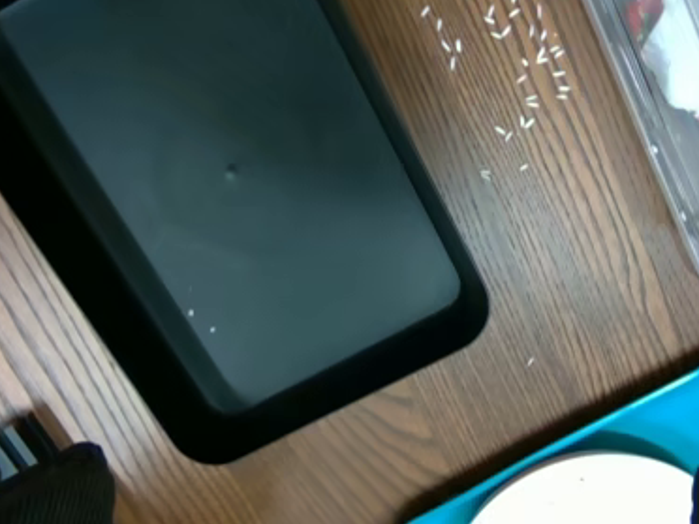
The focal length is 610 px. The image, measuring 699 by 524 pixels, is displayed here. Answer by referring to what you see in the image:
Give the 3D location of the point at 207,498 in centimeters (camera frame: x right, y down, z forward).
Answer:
(-8.7, 14.7, 38.7)

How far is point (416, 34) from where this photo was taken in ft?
1.04

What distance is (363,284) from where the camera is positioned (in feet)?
1.14

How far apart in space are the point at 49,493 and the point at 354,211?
0.27 meters

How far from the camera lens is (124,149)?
337 mm

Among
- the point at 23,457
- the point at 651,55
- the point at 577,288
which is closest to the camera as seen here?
the point at 651,55

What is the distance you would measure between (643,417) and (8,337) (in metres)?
0.38

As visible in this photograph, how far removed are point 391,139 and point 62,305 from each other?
0.21 metres

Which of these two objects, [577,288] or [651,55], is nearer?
[651,55]

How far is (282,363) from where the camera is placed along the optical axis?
36.2cm

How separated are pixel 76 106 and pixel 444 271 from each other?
216 millimetres

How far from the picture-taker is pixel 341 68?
0.32m

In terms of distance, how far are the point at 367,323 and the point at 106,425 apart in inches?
6.63

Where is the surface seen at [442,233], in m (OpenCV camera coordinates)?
(0.053, -0.016, 0.340)

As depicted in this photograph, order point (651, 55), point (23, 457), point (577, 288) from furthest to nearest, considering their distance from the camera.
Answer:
1. point (23, 457)
2. point (577, 288)
3. point (651, 55)

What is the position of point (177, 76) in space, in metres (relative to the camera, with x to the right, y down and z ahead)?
(-0.088, -0.097, 0.326)

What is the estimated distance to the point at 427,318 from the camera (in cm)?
35.2

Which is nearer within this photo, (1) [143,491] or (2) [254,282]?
(2) [254,282]

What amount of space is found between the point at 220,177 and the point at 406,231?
10.5 cm

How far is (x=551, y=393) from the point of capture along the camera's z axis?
1.184 ft

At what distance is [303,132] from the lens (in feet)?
1.08

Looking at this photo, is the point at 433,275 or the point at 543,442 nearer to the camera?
the point at 433,275

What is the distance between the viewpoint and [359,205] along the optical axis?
13.29 inches
